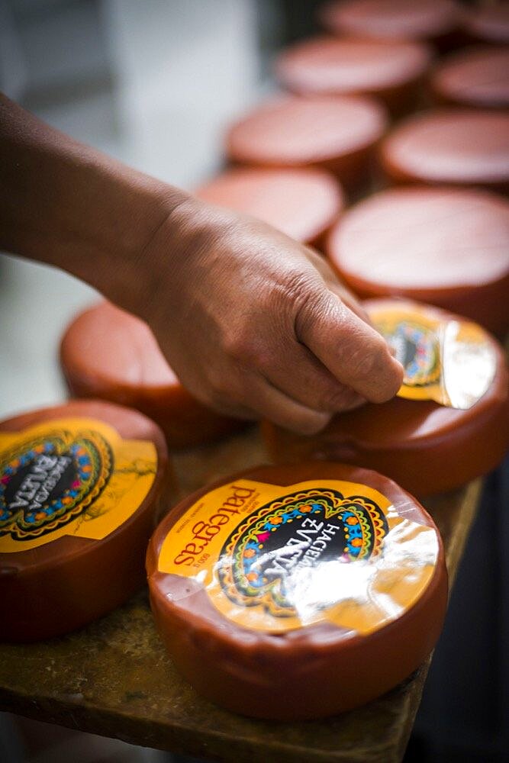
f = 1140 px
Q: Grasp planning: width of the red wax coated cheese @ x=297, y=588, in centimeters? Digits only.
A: 12.1
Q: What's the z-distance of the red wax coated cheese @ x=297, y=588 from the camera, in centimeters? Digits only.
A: 46.9
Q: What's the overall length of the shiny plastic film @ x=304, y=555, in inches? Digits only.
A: 4.6
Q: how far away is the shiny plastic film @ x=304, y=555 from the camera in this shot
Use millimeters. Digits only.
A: 481
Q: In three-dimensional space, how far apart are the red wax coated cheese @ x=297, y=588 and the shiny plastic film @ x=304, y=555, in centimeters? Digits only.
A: 1.7
